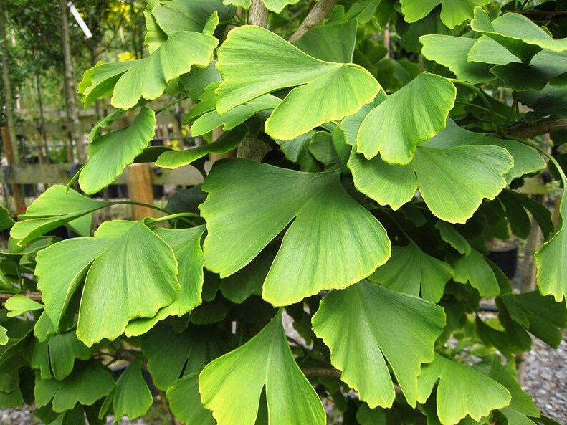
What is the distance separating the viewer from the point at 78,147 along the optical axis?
260 cm

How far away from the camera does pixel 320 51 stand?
0.51 m

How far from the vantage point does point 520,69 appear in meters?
0.42

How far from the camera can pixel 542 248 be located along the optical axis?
363 mm

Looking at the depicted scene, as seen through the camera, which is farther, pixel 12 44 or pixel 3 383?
pixel 12 44

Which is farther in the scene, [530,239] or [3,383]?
[530,239]

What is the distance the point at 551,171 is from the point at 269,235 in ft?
1.40

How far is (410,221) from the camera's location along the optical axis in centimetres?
61

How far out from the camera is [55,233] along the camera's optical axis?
7.51ft

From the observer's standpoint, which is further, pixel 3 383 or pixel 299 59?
pixel 3 383

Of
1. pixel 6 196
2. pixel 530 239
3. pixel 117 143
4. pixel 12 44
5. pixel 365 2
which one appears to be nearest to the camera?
pixel 117 143

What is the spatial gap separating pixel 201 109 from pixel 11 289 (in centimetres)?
36

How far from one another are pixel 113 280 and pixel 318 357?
0.54m

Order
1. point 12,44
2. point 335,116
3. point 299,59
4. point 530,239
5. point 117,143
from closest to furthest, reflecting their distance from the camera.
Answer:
point 335,116
point 299,59
point 117,143
point 530,239
point 12,44

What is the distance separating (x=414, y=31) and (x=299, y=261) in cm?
39

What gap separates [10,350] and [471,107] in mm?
697

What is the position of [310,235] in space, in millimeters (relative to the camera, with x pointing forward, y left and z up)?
(376, -23, -20)

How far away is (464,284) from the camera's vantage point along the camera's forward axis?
2.03 feet

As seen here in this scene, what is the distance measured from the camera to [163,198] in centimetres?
356

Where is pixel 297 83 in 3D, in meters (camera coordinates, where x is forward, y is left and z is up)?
(0.35, -0.01, 0.10)

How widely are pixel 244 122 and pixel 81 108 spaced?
4.25m

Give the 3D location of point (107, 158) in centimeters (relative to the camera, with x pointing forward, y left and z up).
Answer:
(43, 18, 5)

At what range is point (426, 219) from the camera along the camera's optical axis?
624mm
